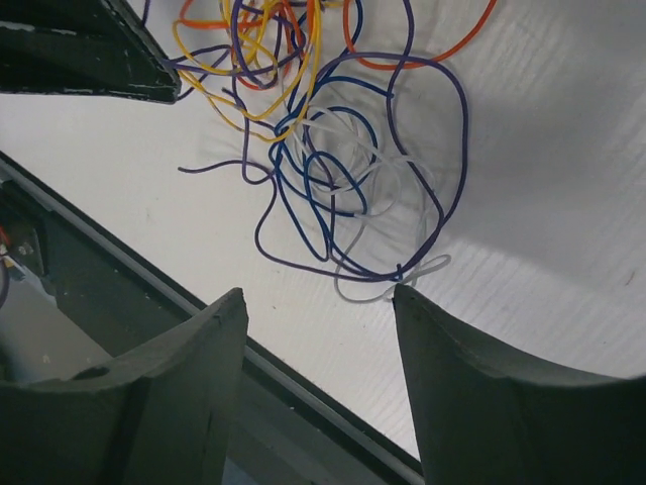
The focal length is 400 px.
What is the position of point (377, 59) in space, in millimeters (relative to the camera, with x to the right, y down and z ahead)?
(21, -76, 157)

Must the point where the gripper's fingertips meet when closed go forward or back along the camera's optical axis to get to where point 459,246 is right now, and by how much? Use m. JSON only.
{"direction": "forward", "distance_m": 0.022}

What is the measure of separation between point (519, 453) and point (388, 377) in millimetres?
171

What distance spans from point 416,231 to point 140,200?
0.654 feet

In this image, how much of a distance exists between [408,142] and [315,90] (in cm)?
4.8

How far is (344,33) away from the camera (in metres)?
0.16

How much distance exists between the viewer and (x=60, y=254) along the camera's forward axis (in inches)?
14.72

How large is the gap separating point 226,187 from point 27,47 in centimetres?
10.9

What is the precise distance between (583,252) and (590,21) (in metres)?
0.08

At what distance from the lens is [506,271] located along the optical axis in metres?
0.17

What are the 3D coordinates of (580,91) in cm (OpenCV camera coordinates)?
(8.4, -5.1, 12.8)

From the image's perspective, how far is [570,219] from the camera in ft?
0.47

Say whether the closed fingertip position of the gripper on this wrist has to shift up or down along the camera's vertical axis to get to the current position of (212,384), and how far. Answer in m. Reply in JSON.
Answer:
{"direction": "down", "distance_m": 0.018}

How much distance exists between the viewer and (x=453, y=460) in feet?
0.28

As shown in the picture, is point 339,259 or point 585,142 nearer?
point 585,142

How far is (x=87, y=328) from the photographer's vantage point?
411 mm

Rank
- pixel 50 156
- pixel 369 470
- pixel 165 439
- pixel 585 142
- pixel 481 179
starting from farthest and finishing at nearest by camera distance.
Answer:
pixel 50 156
pixel 369 470
pixel 481 179
pixel 585 142
pixel 165 439

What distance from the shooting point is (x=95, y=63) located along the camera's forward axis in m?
0.15

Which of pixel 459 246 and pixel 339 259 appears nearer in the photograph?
pixel 459 246

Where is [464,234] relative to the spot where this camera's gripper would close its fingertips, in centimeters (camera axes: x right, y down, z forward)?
(6.1, -2.3, 1.9)

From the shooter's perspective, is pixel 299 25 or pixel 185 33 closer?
pixel 299 25

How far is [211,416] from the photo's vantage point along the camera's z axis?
101 mm

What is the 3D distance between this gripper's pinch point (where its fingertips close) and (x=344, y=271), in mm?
62

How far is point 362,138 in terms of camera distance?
0.17m

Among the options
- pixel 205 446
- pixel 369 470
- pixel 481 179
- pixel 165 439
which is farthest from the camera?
pixel 369 470

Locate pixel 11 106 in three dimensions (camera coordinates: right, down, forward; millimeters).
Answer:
(-252, -114, 314)

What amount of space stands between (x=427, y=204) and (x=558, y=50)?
0.232 feet
